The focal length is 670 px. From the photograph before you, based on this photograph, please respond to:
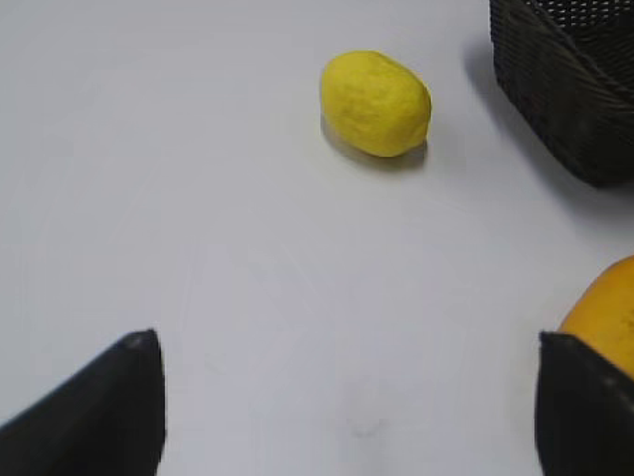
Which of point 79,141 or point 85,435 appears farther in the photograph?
point 79,141

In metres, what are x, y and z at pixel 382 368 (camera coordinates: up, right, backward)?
(-0.068, 0.034, -0.349)

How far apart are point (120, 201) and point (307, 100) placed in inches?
5.90

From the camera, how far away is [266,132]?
45.2cm

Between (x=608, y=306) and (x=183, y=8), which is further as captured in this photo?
(x=183, y=8)

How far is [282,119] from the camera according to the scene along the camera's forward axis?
18.18 inches

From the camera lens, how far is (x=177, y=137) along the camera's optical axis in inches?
17.58

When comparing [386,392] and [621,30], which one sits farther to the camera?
[621,30]

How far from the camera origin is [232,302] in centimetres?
37.2

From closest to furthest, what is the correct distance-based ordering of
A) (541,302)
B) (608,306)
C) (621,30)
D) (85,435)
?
1. (85,435)
2. (608,306)
3. (541,302)
4. (621,30)

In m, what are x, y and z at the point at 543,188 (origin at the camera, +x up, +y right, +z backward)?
(0.032, 0.146, -0.427)

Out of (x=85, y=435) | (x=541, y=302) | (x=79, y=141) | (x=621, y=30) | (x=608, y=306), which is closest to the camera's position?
(x=85, y=435)

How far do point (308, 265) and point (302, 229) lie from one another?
1.03 inches

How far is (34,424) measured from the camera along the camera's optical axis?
8.8 centimetres

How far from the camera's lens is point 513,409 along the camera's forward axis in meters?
0.338

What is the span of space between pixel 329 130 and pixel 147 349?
360 millimetres

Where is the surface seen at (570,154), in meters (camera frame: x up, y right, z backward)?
(0.053, 0.163, -0.424)

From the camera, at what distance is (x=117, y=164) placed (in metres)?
0.431

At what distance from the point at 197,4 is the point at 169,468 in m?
0.366

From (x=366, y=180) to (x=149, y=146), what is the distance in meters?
0.144

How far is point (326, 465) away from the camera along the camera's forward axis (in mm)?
321

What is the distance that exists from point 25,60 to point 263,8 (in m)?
0.183

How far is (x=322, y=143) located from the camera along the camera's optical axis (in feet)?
1.474
